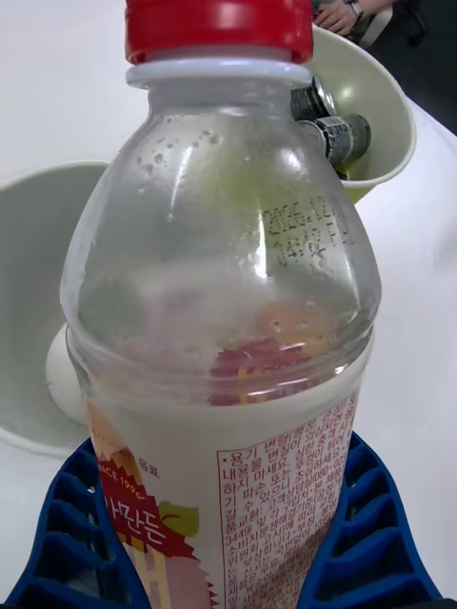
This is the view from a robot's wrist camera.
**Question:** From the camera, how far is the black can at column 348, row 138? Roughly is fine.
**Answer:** approx. 392 mm

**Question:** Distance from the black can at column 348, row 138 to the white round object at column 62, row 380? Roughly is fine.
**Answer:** approx. 407 mm

